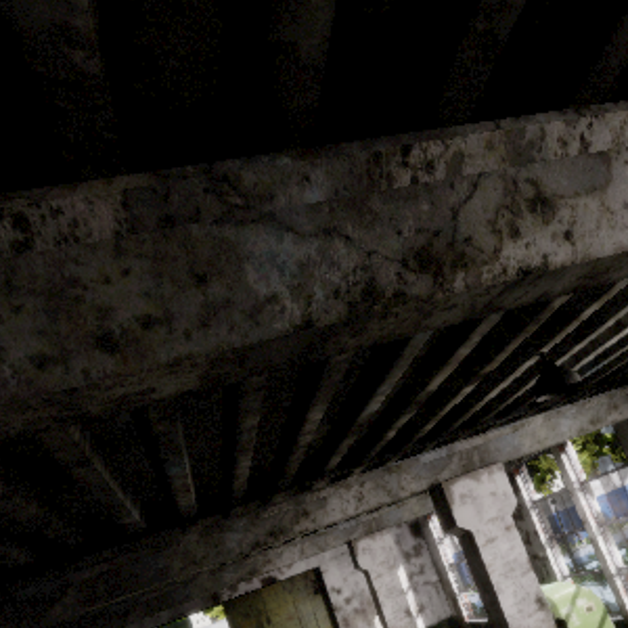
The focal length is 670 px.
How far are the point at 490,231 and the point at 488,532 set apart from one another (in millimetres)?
6349

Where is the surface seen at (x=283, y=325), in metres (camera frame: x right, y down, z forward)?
(-0.07, 0.04, 1.75)

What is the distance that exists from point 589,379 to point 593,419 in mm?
548

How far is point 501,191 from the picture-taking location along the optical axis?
1.93 m

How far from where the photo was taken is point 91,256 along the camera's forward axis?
1659mm

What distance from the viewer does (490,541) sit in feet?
24.1

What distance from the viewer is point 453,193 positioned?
6.20 feet

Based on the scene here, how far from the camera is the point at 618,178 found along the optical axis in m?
2.02

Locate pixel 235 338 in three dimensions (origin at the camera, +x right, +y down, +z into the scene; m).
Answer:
(-0.19, 0.07, 1.72)

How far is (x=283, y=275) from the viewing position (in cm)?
176

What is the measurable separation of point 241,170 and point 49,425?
814 millimetres

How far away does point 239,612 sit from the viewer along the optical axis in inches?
712

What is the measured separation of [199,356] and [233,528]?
5897 millimetres

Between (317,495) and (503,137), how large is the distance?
6027mm

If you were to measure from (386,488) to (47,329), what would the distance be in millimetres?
6428

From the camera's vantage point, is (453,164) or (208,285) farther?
(453,164)

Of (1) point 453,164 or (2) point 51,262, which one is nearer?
(2) point 51,262

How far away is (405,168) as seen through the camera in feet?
6.03

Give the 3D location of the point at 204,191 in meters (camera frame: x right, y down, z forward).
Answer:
(-0.25, -0.28, 1.70)

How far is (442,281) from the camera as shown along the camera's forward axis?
186 centimetres
